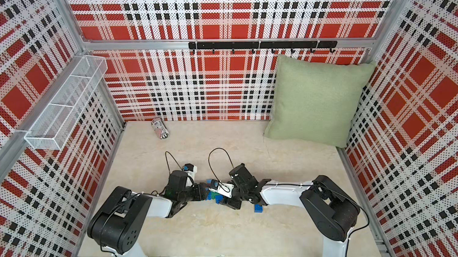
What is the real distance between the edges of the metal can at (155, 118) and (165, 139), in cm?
14.5
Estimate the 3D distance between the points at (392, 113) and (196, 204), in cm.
84.7
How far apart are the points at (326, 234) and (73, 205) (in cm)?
89.1
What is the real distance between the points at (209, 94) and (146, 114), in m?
0.381
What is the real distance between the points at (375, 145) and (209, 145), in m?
0.740
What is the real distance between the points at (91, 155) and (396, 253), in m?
1.305
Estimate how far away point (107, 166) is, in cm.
112.3
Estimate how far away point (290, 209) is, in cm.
91.8
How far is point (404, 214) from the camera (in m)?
0.804
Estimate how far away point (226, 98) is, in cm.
118.5
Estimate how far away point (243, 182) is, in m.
0.764
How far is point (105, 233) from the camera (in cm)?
47.0
